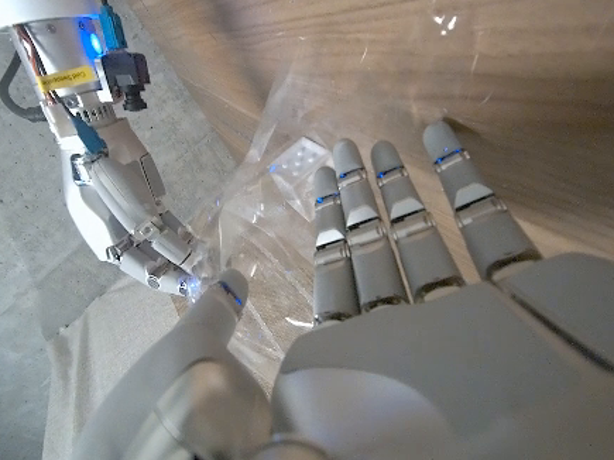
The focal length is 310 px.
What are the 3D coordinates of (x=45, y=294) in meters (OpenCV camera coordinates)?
(-0.842, 0.190, 0.948)

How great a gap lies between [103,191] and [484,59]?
9.82 inches

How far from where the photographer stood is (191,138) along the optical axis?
3.267 ft

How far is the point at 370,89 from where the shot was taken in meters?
0.199

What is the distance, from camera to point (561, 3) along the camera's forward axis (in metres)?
0.098

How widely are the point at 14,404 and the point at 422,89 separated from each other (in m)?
1.472

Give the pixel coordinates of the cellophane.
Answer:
(257, 216)

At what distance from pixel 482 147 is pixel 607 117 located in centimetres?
5.2

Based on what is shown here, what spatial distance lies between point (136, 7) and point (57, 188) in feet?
1.715

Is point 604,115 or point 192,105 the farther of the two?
point 192,105

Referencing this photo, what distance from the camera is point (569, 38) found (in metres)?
0.102

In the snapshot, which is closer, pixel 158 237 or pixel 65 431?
pixel 158 237

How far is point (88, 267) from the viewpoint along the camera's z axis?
986 mm

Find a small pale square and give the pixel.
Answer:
[297, 158]

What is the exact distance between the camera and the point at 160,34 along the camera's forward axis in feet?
2.301

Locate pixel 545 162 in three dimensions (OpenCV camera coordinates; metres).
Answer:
(0.099, -0.026, 0.138)

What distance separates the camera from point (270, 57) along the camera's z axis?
29.1 centimetres

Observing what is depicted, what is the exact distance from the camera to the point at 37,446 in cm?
107.0
